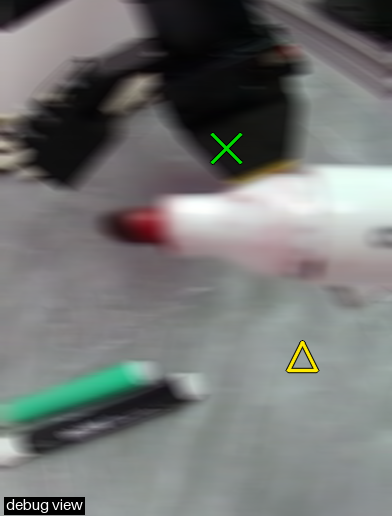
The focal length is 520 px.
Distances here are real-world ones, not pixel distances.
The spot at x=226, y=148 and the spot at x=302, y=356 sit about 0.114 meters from each other.
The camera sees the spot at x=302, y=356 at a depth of 0.260 meters.
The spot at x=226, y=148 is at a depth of 0.258 meters.
